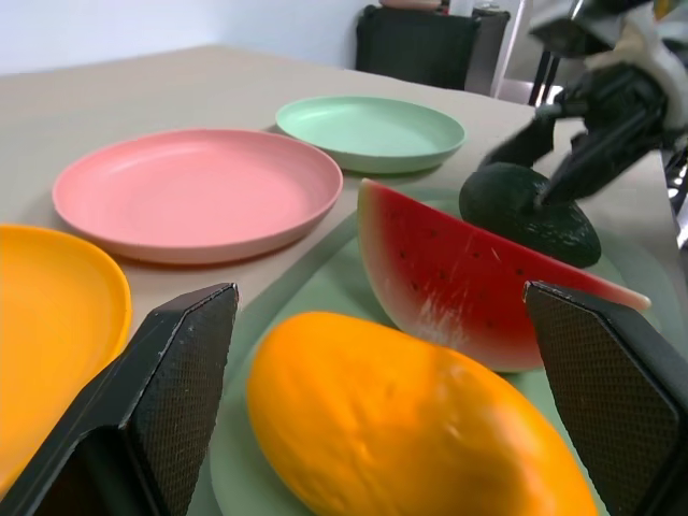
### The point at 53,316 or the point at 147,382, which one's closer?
point at 147,382

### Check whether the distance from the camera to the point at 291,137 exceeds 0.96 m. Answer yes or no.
no

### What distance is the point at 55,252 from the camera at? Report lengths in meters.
0.231

